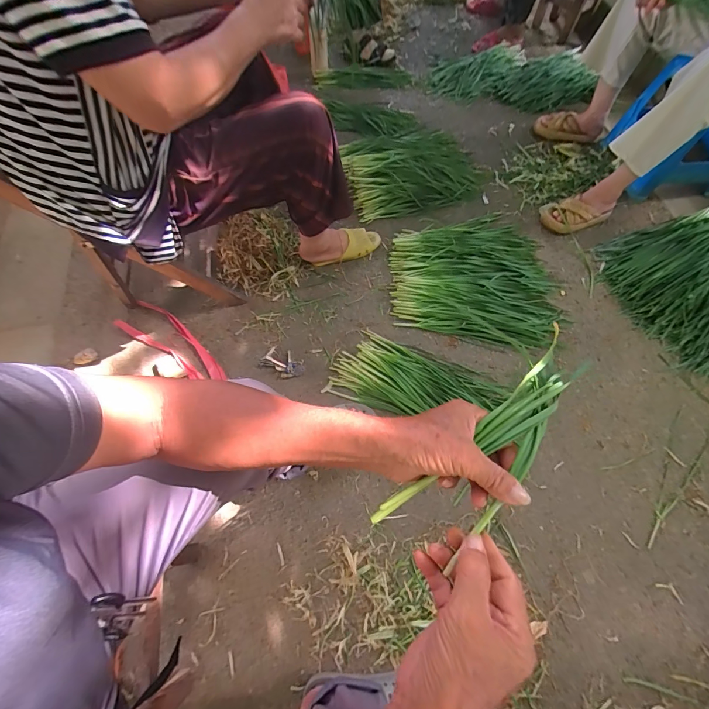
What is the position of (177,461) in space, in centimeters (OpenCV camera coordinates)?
(-17.0, 10.3, 33.6)

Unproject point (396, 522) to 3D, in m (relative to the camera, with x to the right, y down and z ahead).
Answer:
(0.095, 0.381, 0.796)

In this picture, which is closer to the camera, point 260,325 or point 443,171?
point 260,325

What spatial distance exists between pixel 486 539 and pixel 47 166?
787mm

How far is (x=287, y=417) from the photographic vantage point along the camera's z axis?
1.071 ft

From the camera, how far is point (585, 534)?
2.561ft

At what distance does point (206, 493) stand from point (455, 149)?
1.356 m

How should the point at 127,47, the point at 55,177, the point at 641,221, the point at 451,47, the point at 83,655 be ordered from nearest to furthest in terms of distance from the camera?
the point at 83,655 < the point at 127,47 < the point at 55,177 < the point at 641,221 < the point at 451,47

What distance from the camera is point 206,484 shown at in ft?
1.271

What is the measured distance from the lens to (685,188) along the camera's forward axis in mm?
1216

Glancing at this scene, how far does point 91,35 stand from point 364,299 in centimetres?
74.0

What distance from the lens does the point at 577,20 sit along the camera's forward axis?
5.105ft

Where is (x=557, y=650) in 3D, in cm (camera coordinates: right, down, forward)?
(40.1, 58.4, 69.2)

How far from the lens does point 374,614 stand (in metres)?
0.715

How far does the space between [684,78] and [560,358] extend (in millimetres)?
745

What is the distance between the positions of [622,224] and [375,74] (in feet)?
3.671

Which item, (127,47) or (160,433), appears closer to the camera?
(160,433)

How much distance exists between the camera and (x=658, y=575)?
75.0 centimetres

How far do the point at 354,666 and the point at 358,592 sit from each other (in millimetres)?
119

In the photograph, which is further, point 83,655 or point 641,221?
point 641,221

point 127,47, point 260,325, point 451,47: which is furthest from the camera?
point 451,47

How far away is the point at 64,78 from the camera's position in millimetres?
477

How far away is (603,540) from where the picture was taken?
77.8 cm
